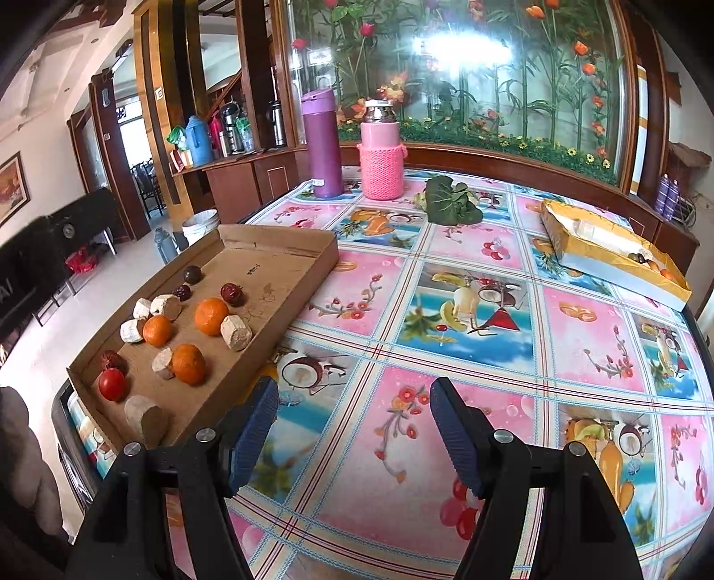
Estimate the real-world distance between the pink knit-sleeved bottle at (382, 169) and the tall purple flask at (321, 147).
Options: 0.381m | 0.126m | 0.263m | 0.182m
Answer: 0.126m
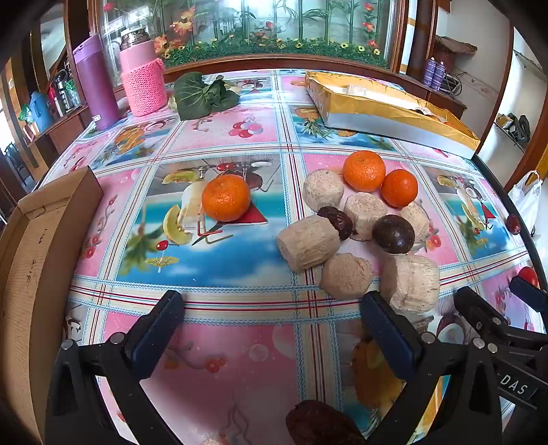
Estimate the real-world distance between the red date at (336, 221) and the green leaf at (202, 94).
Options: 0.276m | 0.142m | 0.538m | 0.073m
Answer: 0.276m
